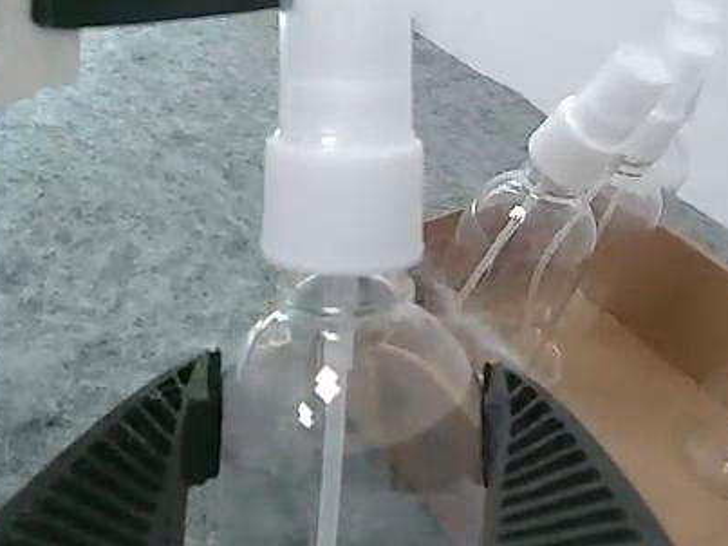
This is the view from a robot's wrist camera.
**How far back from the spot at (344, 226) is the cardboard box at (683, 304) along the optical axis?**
I'd say 23.3 centimeters.

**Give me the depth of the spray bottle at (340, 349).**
11.7 centimeters, roughly.

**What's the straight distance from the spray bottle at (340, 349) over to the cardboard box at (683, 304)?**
I get 26.2 centimeters.

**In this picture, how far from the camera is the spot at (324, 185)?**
It's roughly 10.8 centimeters from the lens.

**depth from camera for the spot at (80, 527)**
9.4 centimeters or so.

